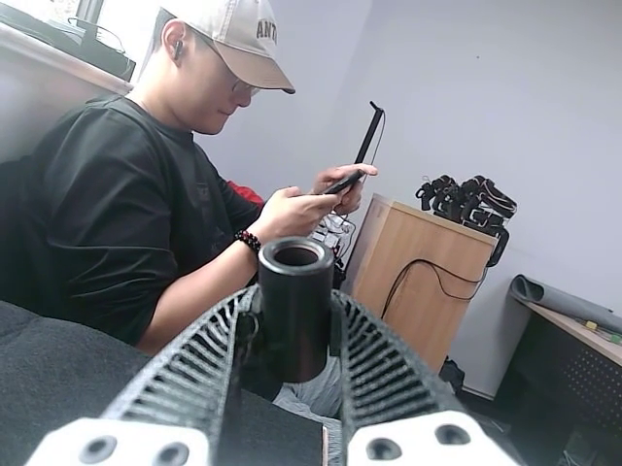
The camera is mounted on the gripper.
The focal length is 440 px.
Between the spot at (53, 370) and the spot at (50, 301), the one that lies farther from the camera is the spot at (50, 301).
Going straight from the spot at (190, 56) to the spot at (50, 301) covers 0.37 m.
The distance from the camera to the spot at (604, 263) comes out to 2.09 m.
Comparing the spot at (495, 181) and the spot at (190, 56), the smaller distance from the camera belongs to the spot at (190, 56).
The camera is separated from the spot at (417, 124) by 2.01 m.
